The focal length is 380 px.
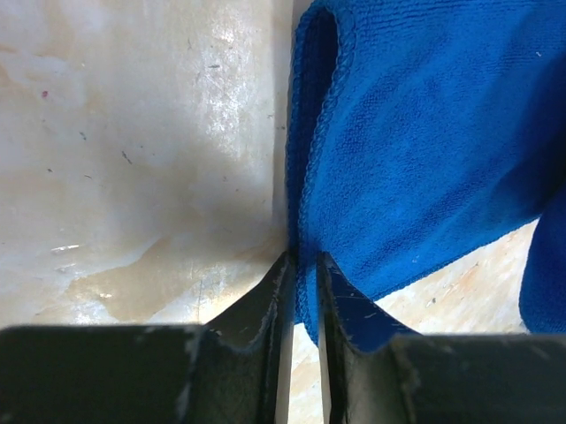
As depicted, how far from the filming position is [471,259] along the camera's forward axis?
0.241m

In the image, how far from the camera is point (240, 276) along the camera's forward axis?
0.142 meters

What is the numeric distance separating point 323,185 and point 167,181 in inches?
1.94

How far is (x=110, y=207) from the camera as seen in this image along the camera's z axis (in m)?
0.103

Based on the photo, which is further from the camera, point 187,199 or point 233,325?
point 187,199

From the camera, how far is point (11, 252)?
0.097 meters

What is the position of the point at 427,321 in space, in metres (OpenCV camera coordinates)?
(0.102, 0.077, 0.262)

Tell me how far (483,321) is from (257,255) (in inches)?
11.26

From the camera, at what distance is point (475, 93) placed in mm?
145

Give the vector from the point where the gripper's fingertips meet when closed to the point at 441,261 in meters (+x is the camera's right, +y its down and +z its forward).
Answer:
(0.081, 0.009, 0.061)

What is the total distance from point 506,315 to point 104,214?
0.392 metres

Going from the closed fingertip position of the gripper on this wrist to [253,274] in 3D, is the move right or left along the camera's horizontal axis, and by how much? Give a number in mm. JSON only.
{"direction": "left", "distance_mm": 19}

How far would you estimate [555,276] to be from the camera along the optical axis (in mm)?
190

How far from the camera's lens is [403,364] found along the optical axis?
33mm

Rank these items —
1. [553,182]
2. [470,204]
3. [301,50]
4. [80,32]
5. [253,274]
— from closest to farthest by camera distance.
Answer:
[80,32], [301,50], [253,274], [470,204], [553,182]

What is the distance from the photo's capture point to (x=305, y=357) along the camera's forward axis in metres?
0.201

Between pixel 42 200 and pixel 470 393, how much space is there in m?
0.098

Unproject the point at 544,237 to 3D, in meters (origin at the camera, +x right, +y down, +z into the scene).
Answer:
(0.151, 0.015, 0.210)

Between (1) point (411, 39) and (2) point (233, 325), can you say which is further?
(1) point (411, 39)

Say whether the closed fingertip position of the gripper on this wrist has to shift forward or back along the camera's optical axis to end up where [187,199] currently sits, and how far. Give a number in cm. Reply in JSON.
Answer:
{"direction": "back", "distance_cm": 3.6}

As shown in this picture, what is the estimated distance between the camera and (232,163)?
0.114 m

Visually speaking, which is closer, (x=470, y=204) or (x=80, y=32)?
(x=80, y=32)

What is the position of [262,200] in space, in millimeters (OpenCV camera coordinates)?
(-7, -4, 127)

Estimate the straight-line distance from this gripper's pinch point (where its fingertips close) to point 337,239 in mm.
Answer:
16

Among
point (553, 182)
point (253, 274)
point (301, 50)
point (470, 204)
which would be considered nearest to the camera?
point (301, 50)

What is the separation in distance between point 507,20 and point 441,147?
5.0cm

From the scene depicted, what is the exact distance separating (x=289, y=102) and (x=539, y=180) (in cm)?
17.7
